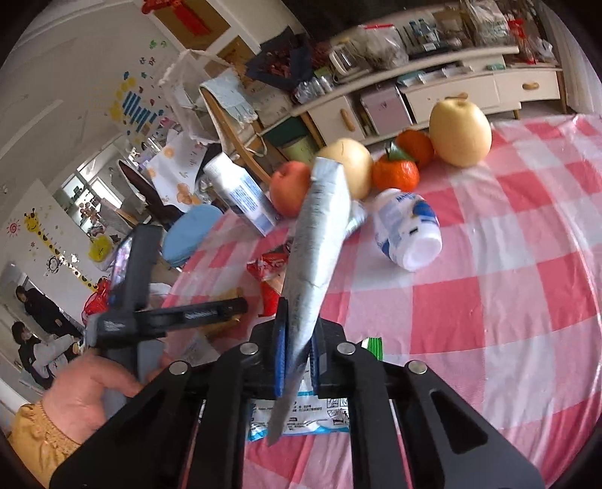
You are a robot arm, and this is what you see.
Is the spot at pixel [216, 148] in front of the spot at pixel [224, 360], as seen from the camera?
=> No
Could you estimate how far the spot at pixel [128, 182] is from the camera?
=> 107.1 centimeters
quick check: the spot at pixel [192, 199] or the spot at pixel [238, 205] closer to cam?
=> The spot at pixel [238, 205]
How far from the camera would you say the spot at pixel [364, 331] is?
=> 16.4 centimeters
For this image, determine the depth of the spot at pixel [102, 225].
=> 264.4 centimeters
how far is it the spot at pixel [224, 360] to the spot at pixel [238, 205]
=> 26.4 centimeters
